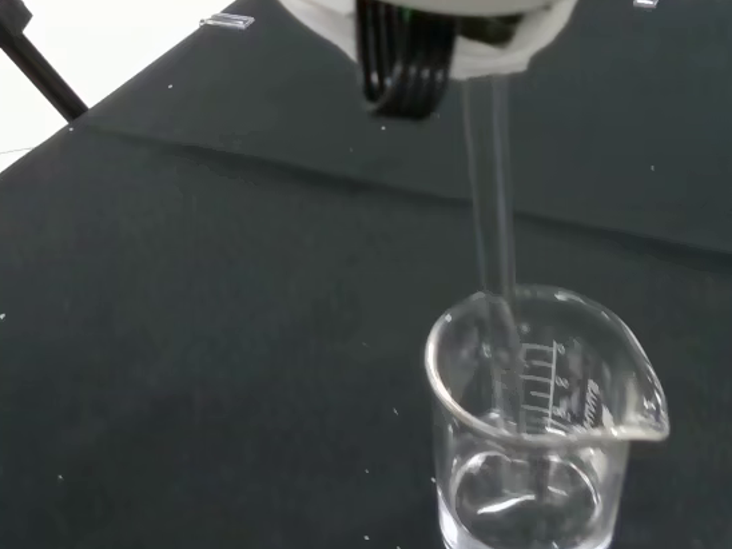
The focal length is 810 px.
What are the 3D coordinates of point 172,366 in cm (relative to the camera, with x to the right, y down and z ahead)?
(-9.6, 4.6, 40.4)

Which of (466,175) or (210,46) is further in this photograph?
(210,46)

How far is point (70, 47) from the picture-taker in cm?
235.3

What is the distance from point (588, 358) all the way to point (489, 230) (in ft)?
0.601

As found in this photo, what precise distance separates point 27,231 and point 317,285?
193mm

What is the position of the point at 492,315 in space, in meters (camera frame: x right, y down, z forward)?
(0.045, 0.015, 0.290)

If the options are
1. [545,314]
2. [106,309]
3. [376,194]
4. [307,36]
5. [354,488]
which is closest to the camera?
[545,314]

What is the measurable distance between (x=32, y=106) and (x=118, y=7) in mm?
550

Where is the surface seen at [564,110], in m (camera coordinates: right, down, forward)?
(0.134, -0.111, 0.554)

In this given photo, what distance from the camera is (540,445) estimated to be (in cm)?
23.9

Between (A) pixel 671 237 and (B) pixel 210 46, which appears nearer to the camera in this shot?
(A) pixel 671 237

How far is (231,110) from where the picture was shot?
0.591m

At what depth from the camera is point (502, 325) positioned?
29.3 cm

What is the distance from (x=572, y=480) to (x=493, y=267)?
18.3 centimetres

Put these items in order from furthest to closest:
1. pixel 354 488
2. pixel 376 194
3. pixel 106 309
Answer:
pixel 376 194
pixel 106 309
pixel 354 488

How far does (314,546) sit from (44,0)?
2720mm

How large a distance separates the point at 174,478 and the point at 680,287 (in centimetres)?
26.3

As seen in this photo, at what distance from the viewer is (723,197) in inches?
18.53

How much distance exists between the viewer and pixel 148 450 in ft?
1.205

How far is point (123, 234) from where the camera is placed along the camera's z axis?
489mm

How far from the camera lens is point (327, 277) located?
445 mm

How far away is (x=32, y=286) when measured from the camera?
45.9cm

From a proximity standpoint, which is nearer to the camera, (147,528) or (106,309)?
(147,528)
